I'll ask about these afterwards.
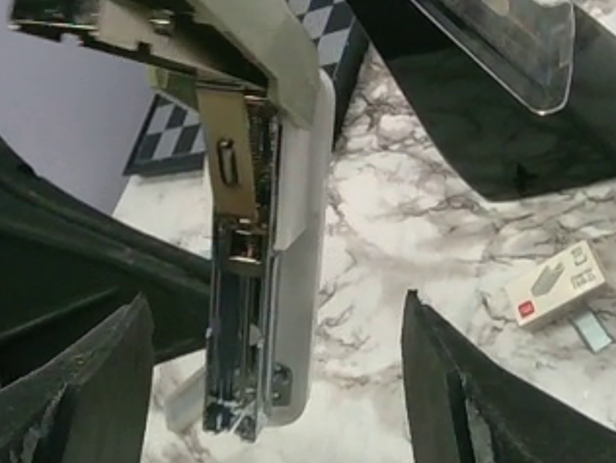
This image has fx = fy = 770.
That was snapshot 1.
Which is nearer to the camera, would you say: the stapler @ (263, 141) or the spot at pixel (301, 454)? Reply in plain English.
Of the stapler @ (263, 141) and the spot at pixel (301, 454), the one in front from the camera's view is the stapler @ (263, 141).
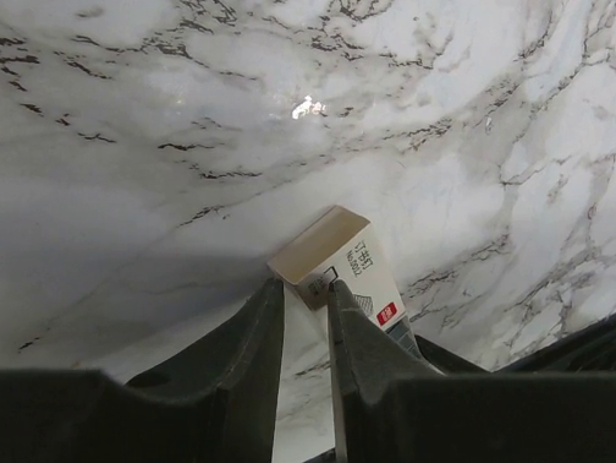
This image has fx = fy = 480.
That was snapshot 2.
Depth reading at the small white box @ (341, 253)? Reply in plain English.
The camera's distance to the small white box @ (341, 253) comes out to 14.9 centimeters.
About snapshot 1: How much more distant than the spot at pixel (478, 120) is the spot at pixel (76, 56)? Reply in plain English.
Along the optical axis, the spot at pixel (76, 56) is offset behind the spot at pixel (478, 120) by 42.0 centimeters.
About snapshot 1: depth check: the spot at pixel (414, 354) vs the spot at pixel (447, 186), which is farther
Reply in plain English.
Of the spot at pixel (414, 354) and the spot at pixel (447, 186), the more remote from the camera is the spot at pixel (447, 186).
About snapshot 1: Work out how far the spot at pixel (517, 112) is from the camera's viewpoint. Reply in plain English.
The spot at pixel (517, 112) lies at roughly 42.1 centimeters from the camera.
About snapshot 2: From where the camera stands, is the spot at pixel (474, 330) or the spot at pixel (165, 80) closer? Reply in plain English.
Of the two, the spot at pixel (474, 330) and the spot at pixel (165, 80), the one nearest the camera is the spot at pixel (165, 80).
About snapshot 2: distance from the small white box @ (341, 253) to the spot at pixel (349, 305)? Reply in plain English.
The actual distance between the small white box @ (341, 253) and the spot at pixel (349, 305) is close to 3.3 centimeters.
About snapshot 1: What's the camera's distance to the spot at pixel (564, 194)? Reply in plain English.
The depth of the spot at pixel (564, 194) is 47.0 centimeters.
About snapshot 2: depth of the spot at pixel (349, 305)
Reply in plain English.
In camera coordinates, the spot at pixel (349, 305) has a depth of 11.8 centimeters.
